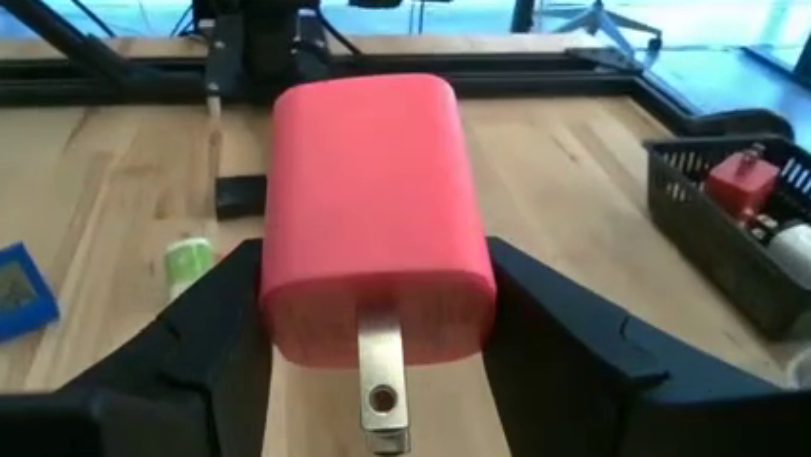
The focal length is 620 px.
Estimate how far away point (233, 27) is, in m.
0.68
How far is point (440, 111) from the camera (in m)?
0.10
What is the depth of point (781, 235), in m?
0.38
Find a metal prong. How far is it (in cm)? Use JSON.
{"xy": [381, 358], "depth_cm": 8.1}
